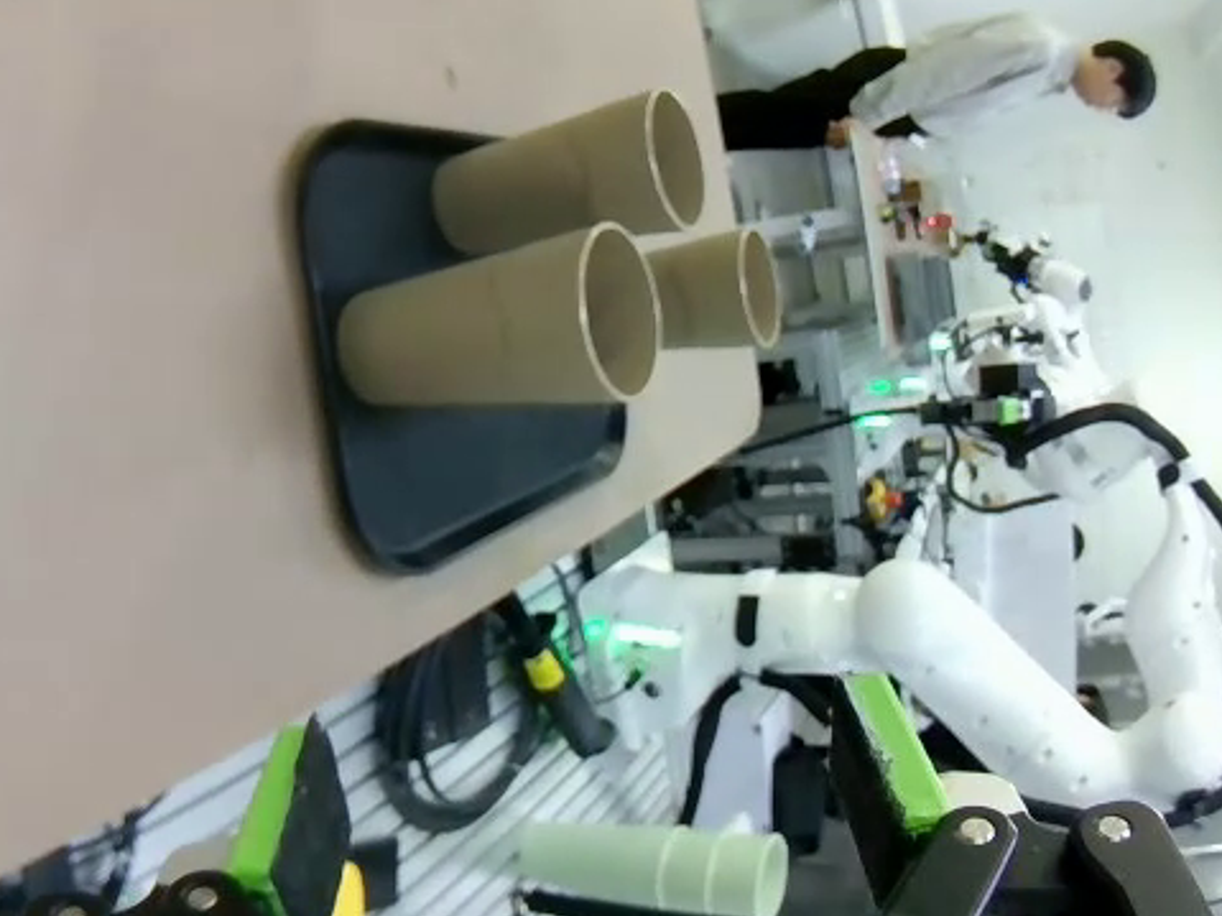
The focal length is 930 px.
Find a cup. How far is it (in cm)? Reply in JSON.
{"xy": [621, 162], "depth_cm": 50.5}
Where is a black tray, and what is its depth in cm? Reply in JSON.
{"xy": [432, 480], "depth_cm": 56.0}
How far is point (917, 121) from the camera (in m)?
2.32
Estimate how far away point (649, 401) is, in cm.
84.6
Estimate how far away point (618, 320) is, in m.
0.49
